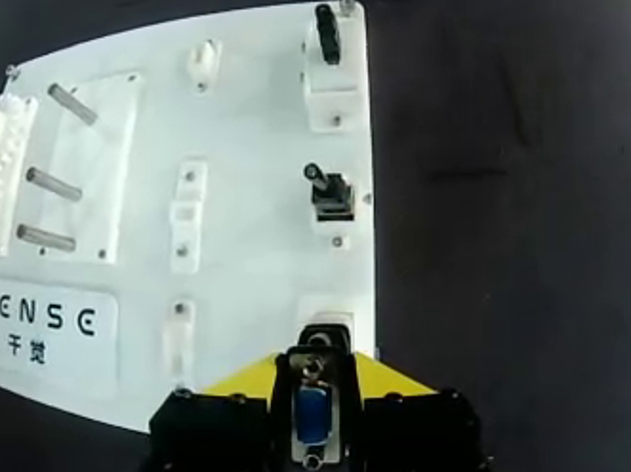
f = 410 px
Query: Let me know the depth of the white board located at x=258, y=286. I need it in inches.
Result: around 7.6 in
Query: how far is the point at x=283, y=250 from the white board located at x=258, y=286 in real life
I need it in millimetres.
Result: around 21 mm
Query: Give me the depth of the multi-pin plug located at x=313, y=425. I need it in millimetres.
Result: around 100 mm
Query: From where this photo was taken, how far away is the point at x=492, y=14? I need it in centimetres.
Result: around 21.3 cm
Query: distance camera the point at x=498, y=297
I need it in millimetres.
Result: around 183 mm
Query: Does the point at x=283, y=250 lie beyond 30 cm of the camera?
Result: no
